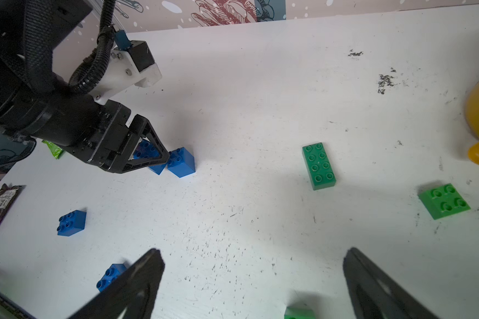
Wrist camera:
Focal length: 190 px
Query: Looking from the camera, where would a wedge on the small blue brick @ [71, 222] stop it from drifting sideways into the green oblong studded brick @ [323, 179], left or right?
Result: right
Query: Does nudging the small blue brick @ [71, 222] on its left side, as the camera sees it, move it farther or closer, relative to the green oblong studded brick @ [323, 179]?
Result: closer
